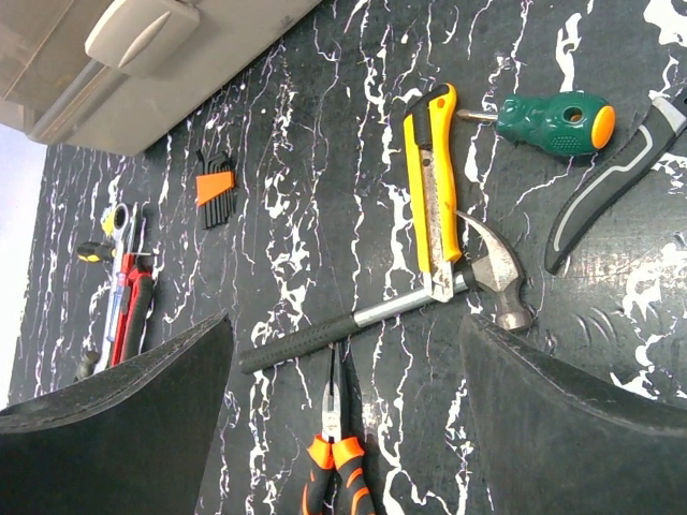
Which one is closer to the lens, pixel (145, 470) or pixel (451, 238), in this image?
Pixel (145, 470).
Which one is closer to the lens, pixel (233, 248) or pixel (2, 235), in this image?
Pixel (233, 248).
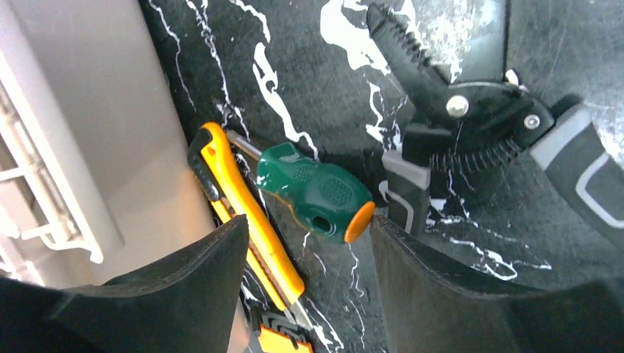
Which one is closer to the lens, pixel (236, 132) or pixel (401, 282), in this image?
Pixel (401, 282).
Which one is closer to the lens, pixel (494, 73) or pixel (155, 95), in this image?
Pixel (494, 73).
